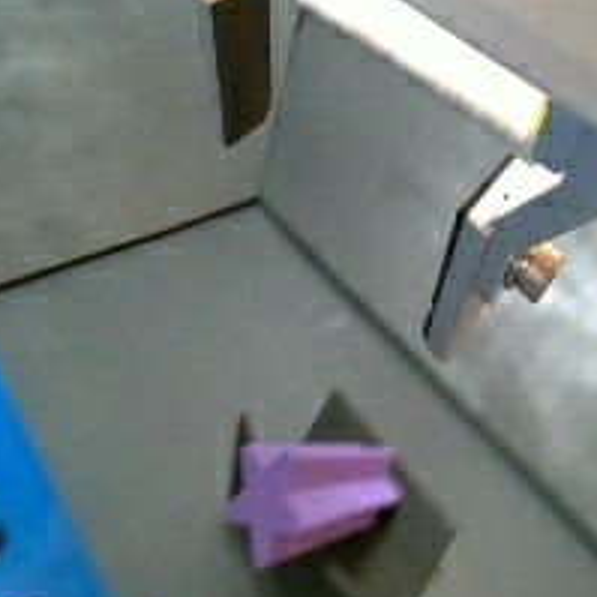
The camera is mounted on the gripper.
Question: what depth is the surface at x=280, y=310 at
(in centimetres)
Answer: ~48.2 cm

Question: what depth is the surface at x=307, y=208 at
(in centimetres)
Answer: ~56.1 cm

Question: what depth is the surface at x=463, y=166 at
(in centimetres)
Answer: ~49.8 cm

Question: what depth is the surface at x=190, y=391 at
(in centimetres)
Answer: ~39.3 cm

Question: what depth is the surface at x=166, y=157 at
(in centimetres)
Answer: ~51.9 cm

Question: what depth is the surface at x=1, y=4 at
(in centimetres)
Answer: ~42.7 cm

